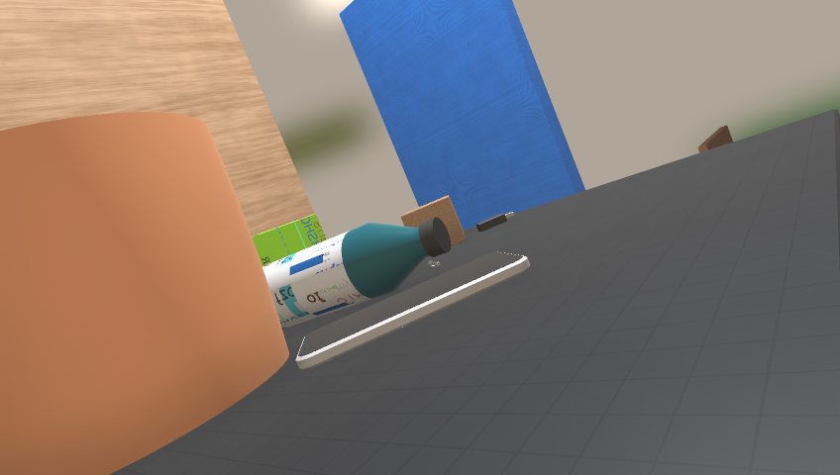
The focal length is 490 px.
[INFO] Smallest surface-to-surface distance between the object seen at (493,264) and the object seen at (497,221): 22.8 cm
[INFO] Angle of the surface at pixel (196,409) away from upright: 7°
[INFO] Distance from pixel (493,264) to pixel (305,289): 18.1 cm
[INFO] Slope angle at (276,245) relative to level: 90°
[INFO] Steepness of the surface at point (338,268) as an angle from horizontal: 78°
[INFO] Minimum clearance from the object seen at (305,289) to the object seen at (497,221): 16.9 cm
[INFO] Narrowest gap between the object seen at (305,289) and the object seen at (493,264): 3.1 cm
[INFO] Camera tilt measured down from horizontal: 4°
